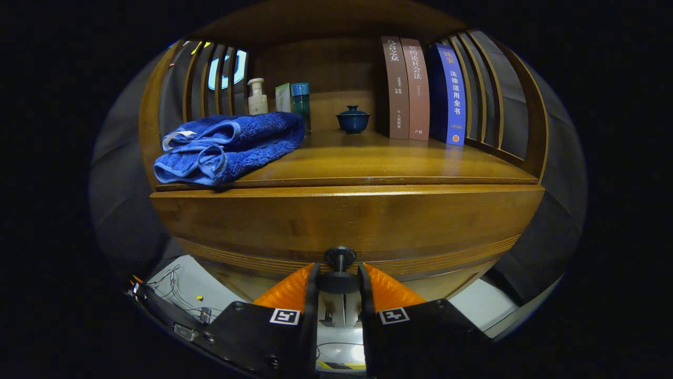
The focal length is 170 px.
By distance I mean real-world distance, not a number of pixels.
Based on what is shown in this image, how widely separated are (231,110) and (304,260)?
1.324 feet

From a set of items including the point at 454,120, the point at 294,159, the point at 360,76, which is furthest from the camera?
the point at 360,76

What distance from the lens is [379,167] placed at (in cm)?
13.6

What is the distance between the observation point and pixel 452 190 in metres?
0.105

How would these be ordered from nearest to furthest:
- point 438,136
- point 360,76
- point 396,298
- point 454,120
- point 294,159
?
point 396,298
point 294,159
point 454,120
point 438,136
point 360,76

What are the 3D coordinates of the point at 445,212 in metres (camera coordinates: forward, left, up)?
(0.112, -0.079, -0.014)

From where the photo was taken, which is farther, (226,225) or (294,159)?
(294,159)

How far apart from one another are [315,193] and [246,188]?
61mm

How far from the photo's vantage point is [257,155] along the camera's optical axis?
150 millimetres

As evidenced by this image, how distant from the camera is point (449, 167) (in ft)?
0.449

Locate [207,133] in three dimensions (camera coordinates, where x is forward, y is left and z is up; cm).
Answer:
(13.5, 14.7, 7.9)

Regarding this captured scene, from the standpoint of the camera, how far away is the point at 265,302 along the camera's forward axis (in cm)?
7.6

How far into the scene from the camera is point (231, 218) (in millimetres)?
123

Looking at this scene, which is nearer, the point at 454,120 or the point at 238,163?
the point at 238,163

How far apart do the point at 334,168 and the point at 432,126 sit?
0.283 metres

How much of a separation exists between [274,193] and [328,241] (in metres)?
0.058

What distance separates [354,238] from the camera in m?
0.126

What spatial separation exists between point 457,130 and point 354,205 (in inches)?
10.93

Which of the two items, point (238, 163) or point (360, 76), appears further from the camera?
point (360, 76)

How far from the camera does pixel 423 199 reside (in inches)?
4.18

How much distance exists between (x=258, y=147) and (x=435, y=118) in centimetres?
31.9

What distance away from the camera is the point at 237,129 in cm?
12.4

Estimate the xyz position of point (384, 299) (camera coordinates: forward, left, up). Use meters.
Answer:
(0.083, -0.026, -0.071)
